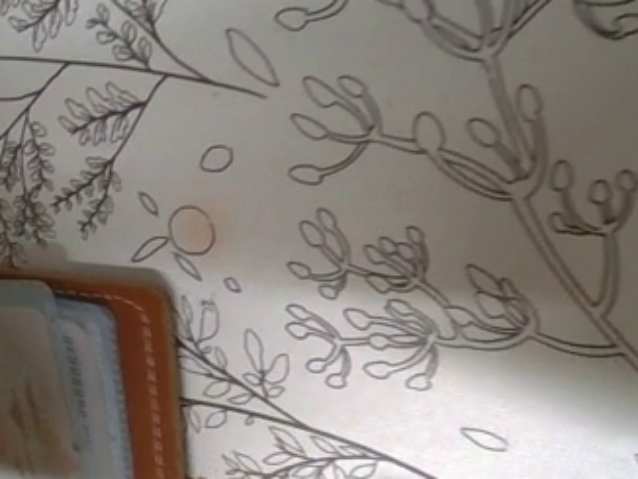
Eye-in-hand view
[INFO] the surface at <186, 59> z-depth: 12.5 centimetres.
[INFO] farther one between the surface at <617, 388> and the surface at <253, 431>: The surface at <253, 431>.
[INFO] the surface at <574, 200> camera range: 10.9 centimetres.
[INFO] the surface at <159, 241> camera range: 13.5 centimetres.
[INFO] the surface at <366, 339> distance from lens: 12.5 centimetres.
